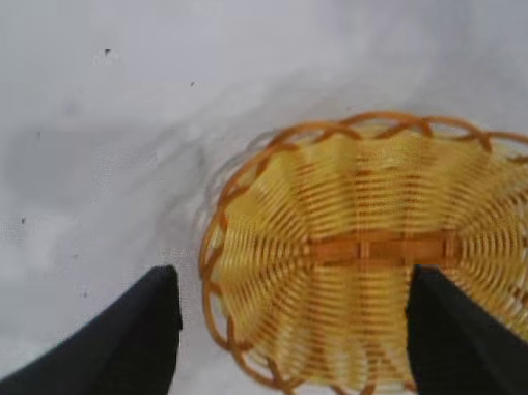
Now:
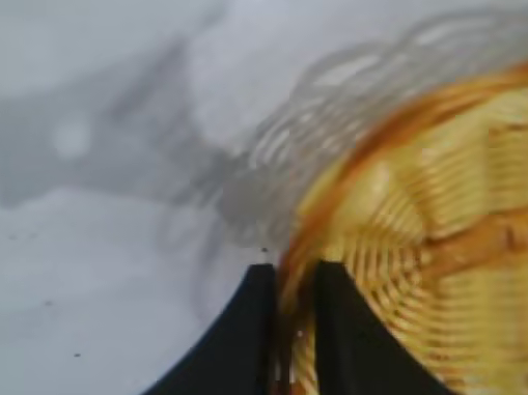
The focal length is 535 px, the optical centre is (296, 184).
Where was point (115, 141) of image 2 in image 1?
[122, 172]
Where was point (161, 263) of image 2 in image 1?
[138, 255]
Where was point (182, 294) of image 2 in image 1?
hidden
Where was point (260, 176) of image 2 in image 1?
[207, 203]
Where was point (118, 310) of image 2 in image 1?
[105, 285]
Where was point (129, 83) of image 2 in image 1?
[135, 140]
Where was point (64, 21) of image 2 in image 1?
[106, 104]
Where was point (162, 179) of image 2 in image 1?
[146, 199]
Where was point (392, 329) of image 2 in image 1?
[278, 296]
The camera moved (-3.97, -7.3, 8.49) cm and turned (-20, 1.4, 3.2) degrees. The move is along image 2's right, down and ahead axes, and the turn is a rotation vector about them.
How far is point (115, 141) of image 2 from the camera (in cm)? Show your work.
Match in image 1: (122, 172)
Lens distortion: small
With the camera's turn undone = (122, 172) rotated by (20, -1.4, -3.2) degrees = (89, -14)
Disparity in y = -14 − 141 = -155 px
Pixels from centre = -14 − 184 = -198 px
Depth = (focal length × move down − pixels from centre × move ahead) / disparity = (535 × (-7.3) − (-198) × 8.49) / (-155) = (-3905.5 − (-1681.02)) / (-155) = -2224.48 / (-155) = 14.4 cm
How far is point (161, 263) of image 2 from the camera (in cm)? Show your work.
Match in image 1: (138, 255)
Lens distortion: small
With the camera's turn undone = (138, 255) rotated by (20, -1.4, -3.2) degrees = (121, 75)
Disparity in y = 75 − 263 = -188 px
Pixels from centre = 75 − 184 = -109 px
Depth = (focal length × move down − pixels from centre × move ahead) / disparity = (535 × (-7.3) − (-109) × 8.49) / (-188) = (-3905.5 − (-925.41)) / (-188) = -2980.09 / (-188) = 15.9 cm
